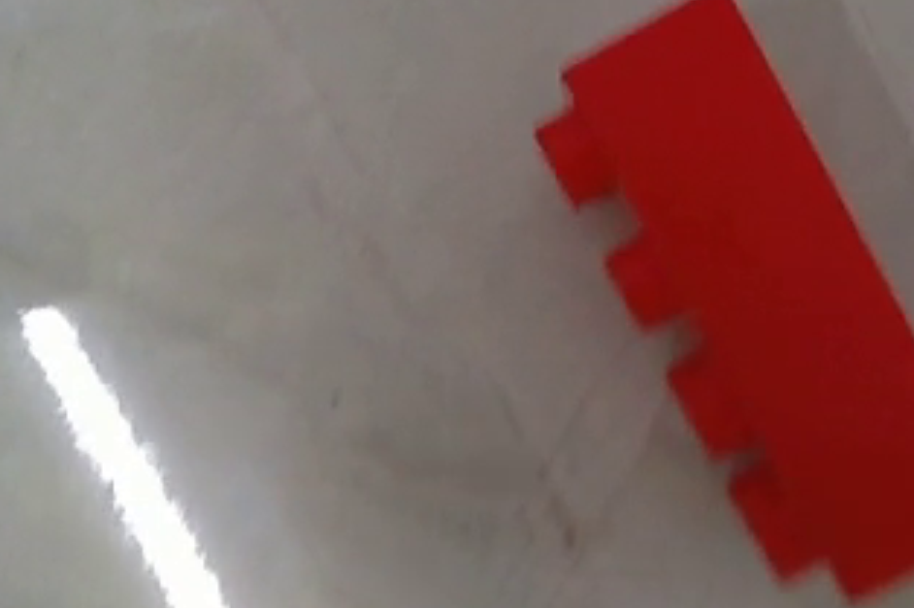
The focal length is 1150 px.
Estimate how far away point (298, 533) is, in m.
0.153
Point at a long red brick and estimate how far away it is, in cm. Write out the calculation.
Location: (781, 318)
Edges: (618, 39), (910, 573)
Span in the image = √((910 − 618)² + (573 − 39)²) = 609 px
True span ≈ 6.2 cm
Distance from the camera = focal length × true span / span in the image = 1150 × 6.2 / 609 = 11.7 cm
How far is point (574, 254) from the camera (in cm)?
14.8
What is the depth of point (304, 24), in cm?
14.9
